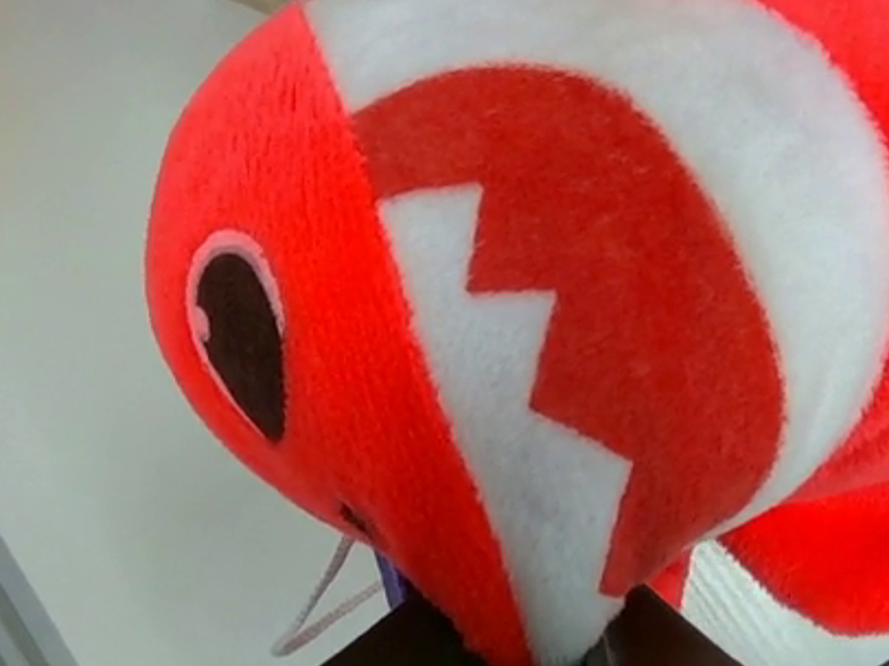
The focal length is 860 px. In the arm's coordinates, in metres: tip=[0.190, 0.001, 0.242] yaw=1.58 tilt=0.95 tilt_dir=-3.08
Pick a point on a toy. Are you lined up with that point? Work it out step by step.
Toy: at (563, 277)
Spot straight below the gripper: (584, 510)
Offset right in the image ≈ 0.008 m (measured in the arm's xy plane; from this camera angle, the point appears left of the landing spot)
Offset up in the image ≈ 0.028 m
Image right, in the arm's axes = (cos(yaw), sin(yaw)) = (cos(1.58), sin(1.58)) = (-0.009, 1.000)
Image up, in the arm's axes = (-sin(yaw), cos(yaw)) = (-1.000, -0.009)
Move = offset right * image right + offset up * image up = 0.008 * (-0.009, 1.000) + 0.028 * (-1.000, -0.009) = (-0.028, 0.008) m
Goal = tip + move = (0.190, 0.001) + (-0.028, 0.008) = (0.162, 0.009) m
Distance to move = sqrt((-0.028)^2 + 0.008^2) = 0.029 m
Lined up (within 0.02 m)? 0.029 >= 0.02, so no
